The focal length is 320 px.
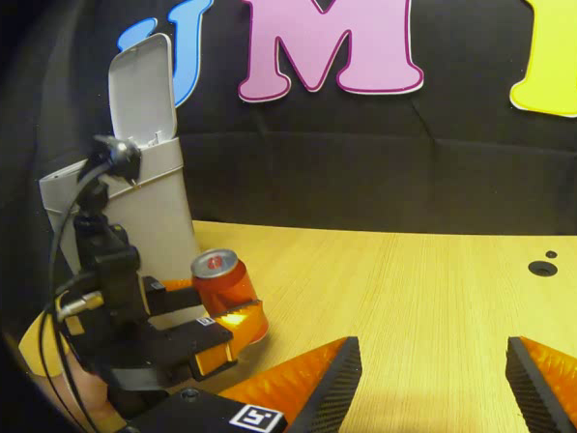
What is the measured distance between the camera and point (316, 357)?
0.421 ft

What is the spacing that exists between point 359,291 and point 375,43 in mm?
440

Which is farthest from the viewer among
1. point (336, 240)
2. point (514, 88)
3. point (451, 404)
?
point (336, 240)

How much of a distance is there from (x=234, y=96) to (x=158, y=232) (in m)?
0.33

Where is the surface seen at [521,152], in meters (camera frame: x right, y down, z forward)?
(0.379, -0.130, 0.399)

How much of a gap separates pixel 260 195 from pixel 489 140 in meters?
0.47

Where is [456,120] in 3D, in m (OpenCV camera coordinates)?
(0.258, -0.182, 0.422)

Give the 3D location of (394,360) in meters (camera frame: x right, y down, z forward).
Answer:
(0.106, 0.188, 0.305)

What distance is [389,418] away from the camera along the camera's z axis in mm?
231

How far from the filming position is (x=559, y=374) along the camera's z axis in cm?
6.6

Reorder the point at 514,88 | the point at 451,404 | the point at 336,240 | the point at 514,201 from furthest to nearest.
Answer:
the point at 336,240
the point at 514,201
the point at 514,88
the point at 451,404

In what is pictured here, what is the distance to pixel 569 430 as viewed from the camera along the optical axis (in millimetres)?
38

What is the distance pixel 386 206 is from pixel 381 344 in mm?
317

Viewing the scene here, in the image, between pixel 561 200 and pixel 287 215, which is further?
pixel 287 215

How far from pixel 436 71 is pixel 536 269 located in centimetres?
41.5

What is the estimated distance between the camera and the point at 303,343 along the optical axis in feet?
1.19

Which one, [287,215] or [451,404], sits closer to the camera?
[451,404]

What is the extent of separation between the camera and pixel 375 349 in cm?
32.9

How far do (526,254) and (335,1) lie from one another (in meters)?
0.62

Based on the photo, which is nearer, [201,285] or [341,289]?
[201,285]

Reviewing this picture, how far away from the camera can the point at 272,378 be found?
4.41 inches

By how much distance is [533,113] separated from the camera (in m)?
0.36

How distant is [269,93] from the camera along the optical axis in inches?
20.62
